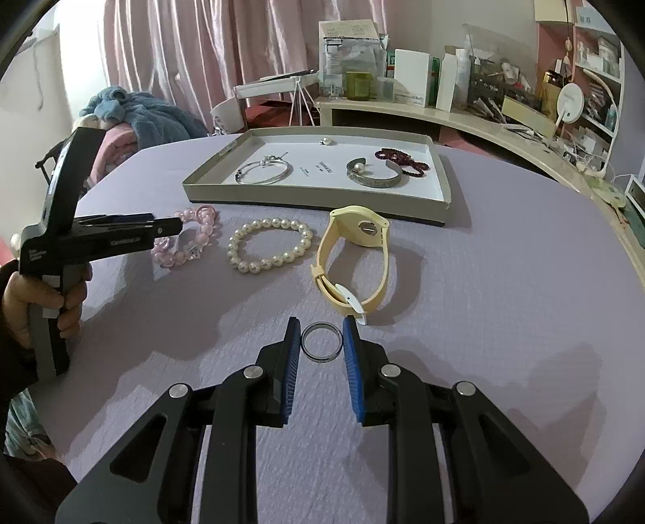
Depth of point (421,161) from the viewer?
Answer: Roughly 31.2 centimeters
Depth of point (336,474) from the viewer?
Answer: Roughly 9.6 centimeters
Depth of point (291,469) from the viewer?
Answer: Roughly 9.9 centimeters
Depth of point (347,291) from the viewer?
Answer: Roughly 15.1 centimeters
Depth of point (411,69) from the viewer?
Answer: Roughly 54.9 centimeters
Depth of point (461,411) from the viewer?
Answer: Roughly 5.3 centimeters
